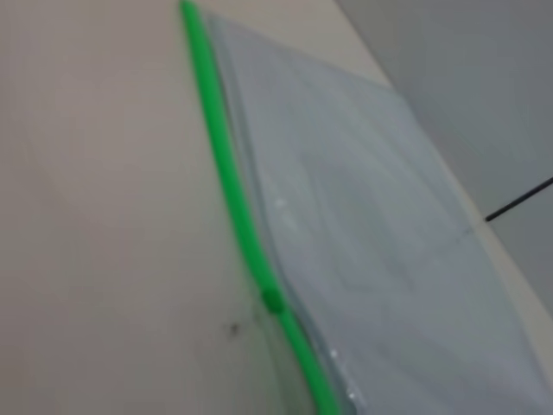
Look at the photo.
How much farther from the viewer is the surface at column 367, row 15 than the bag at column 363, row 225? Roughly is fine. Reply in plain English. It's 180 mm deeper.
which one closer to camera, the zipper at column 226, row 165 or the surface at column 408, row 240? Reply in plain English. The zipper at column 226, row 165 is nearer.
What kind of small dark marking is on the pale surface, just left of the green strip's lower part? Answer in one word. Spot
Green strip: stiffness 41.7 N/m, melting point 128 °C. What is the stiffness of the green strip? The green strip's stiffness is 41.7 N/m.
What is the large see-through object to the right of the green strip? It is a clear plastic zip bag.
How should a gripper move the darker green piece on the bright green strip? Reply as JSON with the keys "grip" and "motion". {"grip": "pinch it gently from both sides", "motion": "slide it slowly along the strip"}
